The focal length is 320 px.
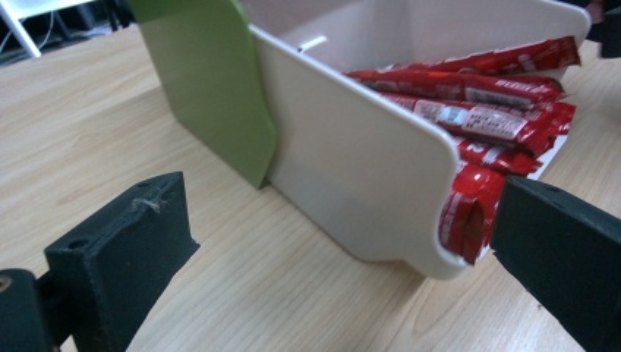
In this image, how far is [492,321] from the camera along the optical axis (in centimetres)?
16.5

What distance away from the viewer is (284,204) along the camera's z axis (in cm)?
21.9

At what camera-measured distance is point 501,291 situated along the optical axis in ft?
0.578

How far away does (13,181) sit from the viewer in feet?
0.775

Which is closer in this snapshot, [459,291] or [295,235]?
[459,291]

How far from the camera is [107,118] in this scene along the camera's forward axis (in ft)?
0.936

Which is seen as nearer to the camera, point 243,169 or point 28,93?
point 243,169

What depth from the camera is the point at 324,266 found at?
0.617 ft

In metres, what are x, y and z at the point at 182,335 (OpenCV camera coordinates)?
(-0.066, 0.082, 0.164)

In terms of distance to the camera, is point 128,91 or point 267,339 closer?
point 267,339

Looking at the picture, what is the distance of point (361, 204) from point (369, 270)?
0.180ft

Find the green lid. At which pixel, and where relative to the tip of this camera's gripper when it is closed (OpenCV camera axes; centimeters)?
(205, 81), offset (-7.2, -6.4, 7.4)

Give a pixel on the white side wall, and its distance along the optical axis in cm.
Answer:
[352, 167], 13.9 cm

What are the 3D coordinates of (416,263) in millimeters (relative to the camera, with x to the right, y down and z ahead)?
(49, 40, 146)

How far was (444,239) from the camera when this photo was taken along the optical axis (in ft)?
0.431

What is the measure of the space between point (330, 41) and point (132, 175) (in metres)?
0.175

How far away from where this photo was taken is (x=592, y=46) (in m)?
0.355

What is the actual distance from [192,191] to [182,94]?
0.071m

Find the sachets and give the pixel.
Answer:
(475, 110)

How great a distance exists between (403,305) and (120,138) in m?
0.253
